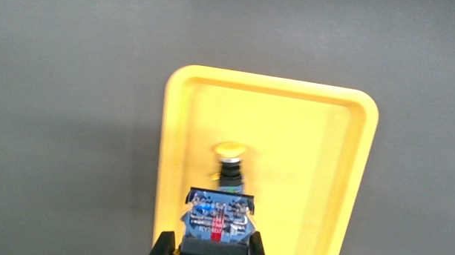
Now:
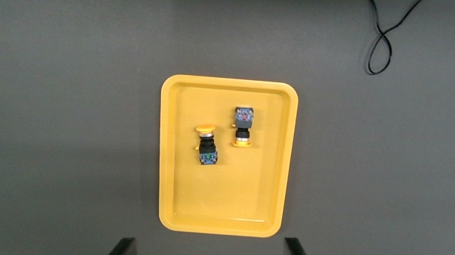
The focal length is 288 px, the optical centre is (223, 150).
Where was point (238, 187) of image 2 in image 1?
[269, 235]
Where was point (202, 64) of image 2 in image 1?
[233, 51]
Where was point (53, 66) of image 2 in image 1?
[15, 40]
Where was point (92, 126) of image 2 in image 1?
[67, 131]
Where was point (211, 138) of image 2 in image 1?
[238, 164]
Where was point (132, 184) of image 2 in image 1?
[119, 216]
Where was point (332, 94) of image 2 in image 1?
[429, 112]
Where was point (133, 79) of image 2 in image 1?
[129, 68]
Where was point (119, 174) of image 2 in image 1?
[101, 201]
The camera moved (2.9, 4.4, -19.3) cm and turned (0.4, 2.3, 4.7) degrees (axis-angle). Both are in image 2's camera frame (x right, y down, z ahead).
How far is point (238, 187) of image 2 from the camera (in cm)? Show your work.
Same point in image 1: (269, 235)
Lens distortion: small
Corrected for the turn = (269, 235) rotated by (-0.4, -2.3, -4.7) degrees = (264, 233)
Shift in y = 233 − 187 = 46 px
Pixels from centre = 233 − 150 = 83 px
Depth = (focal length × move down − pixels from centre × move ahead) / shift = (288 × 4.4 − 83 × (-19.3)) / 46 = (1267.2 − (-1601.9)) / 46 = 2869.1 / 46 = 62.4 cm
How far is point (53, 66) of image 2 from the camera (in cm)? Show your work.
Same point in image 1: (15, 40)
Lens distortion: small
Corrected for the turn = (15, 40) rotated by (-0.4, -2.3, -4.7) degrees = (-11, 57)
Shift in x = -11 − 53 = -64 px
Pixels from centre = -11 − 223 = -234 px
Depth = (focal length × move right − pixels from centre × move ahead) / shift = (288 × 2.9 − (-234) × (-19.3)) / (-64) = (835.2 − 4516.2) / (-64) = -3681 / (-64) = 57.5 cm
